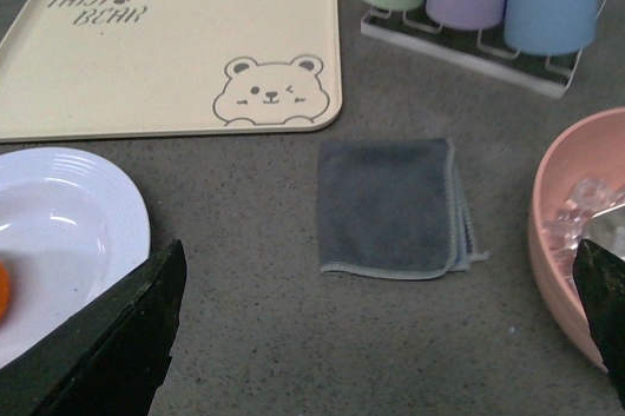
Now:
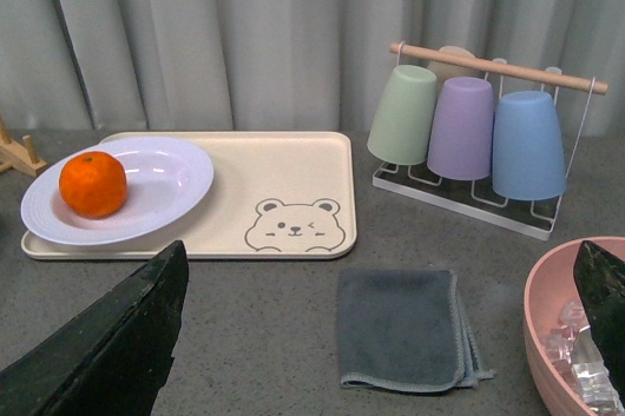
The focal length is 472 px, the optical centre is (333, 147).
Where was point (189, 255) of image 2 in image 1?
[149, 128]
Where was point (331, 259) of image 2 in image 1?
[313, 131]
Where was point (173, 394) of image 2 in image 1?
hidden
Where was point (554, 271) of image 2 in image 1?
[570, 147]
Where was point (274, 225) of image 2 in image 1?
[246, 91]
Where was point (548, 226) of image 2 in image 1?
[565, 81]
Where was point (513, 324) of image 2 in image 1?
[514, 198]
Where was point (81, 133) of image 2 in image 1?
out of view
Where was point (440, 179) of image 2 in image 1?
[440, 26]
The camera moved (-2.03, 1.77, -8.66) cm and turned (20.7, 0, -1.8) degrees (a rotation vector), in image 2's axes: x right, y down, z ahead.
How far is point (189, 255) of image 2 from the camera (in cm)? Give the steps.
Match in image 1: (149, 128)
Lens distortion: small
Corrected for the turn = (149, 128) rotated by (-20.7, 0, 1.8) degrees = (138, 298)
Parallax in x = 138 - 189 = -51 px
Pixels from centre = 138 - 333 = -195 px
Depth = (focal length × move right - pixels from centre × move ahead) / parallax = (472 × (-2.03) - (-195) × (-8.66)) / (-51) = (-958.16 - 1688.7) / (-51) = -2646.86 / (-51) = 51.9 cm
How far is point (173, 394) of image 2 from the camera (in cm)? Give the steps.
Match in image 1: hidden, so can't triangulate
Depth ≈ 38.2 cm
